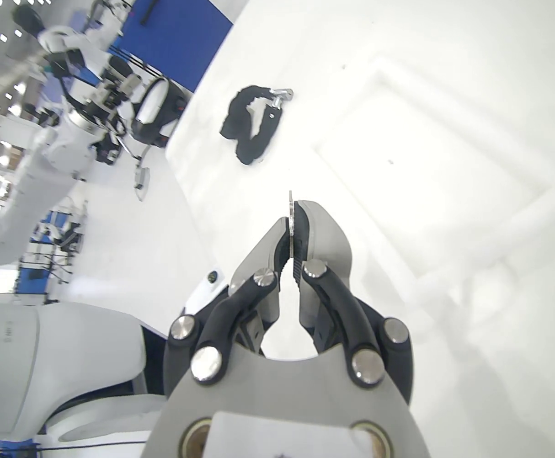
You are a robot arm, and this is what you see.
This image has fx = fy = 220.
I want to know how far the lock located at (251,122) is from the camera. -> It's about 44.7 cm away.
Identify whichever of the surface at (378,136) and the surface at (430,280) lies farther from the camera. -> Farther: the surface at (378,136)
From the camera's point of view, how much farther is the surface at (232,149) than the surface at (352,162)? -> By about 19.4 cm.
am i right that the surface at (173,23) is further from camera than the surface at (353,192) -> yes
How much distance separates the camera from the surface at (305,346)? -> 27.9 cm from the camera.
